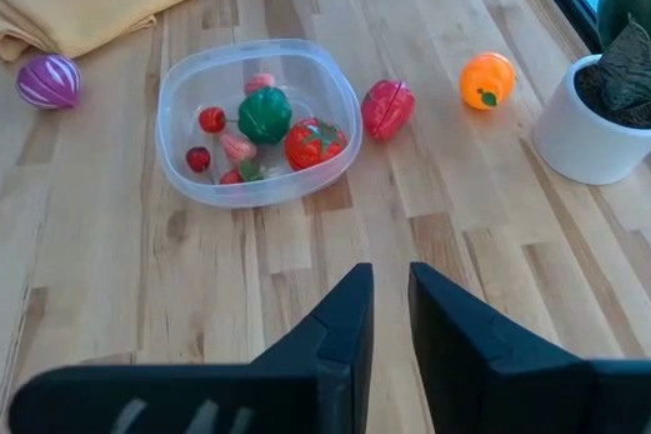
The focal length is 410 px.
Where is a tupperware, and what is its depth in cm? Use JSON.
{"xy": [175, 159], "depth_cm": 35.8}
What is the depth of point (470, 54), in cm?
48.1
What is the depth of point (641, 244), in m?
0.362
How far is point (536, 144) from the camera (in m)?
0.411
